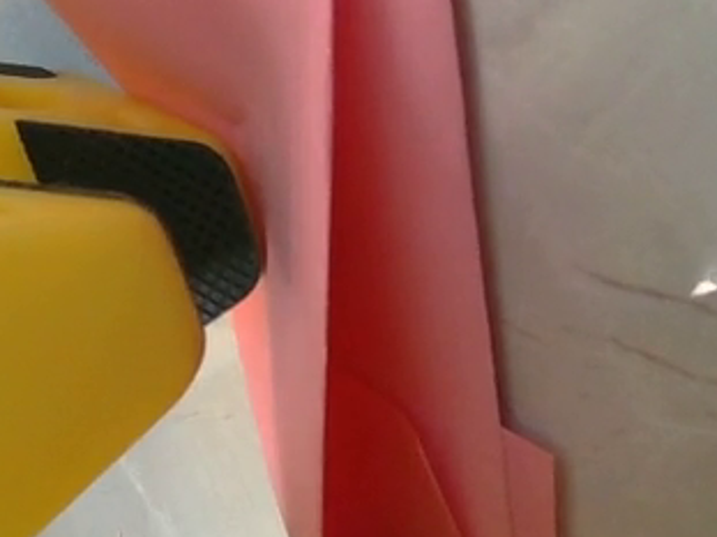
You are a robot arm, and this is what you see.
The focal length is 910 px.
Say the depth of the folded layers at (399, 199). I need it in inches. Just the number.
2.7
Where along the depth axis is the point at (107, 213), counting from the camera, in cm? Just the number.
6.5
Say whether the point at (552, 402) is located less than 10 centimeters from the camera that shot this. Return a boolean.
true
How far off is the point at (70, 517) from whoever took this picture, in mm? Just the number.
216
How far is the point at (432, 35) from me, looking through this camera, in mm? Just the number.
62
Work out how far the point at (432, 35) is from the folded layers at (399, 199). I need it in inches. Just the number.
0.5
